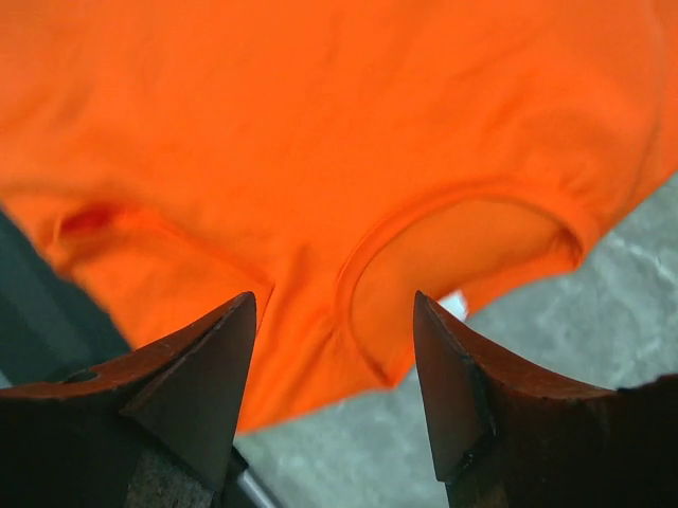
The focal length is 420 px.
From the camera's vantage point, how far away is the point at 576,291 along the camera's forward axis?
0.27m

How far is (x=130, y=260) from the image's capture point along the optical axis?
29.1 centimetres

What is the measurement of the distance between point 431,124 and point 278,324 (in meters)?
0.17

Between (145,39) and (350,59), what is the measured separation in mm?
130

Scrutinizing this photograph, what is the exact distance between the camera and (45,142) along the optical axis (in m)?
0.28

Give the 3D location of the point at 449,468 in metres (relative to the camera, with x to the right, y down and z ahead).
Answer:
(0.023, 0.049, 0.094)

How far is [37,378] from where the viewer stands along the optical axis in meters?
0.32

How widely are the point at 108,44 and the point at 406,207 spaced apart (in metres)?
0.22

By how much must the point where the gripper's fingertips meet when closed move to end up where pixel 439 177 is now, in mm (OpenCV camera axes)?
(62, -65, 109)

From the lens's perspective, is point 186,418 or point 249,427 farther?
point 249,427

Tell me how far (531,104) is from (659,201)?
0.10 meters

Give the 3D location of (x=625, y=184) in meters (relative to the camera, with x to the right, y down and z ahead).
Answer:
(0.167, -0.041, 0.248)

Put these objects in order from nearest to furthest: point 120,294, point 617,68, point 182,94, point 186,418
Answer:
point 186,418 < point 617,68 < point 182,94 < point 120,294

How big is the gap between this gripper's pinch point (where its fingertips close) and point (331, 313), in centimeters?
13.9

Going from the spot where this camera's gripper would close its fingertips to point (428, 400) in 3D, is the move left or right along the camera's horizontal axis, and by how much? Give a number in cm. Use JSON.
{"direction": "right", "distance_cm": 2.8}

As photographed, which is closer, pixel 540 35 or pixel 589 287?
pixel 540 35

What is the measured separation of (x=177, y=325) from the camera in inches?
11.77

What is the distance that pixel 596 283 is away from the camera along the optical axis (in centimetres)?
26.4

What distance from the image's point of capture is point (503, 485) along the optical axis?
0.220 feet

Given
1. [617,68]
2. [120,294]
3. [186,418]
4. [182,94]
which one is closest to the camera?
[186,418]

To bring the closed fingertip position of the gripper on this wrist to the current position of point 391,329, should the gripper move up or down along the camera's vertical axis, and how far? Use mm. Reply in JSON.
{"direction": "down", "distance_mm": 35}

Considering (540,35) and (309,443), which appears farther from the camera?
(309,443)

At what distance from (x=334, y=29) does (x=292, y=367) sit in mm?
224

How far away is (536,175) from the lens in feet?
0.82

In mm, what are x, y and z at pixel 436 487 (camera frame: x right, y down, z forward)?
(67, 177, 310)

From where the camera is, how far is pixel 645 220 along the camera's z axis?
0.25 m

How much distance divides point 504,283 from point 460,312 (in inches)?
1.36
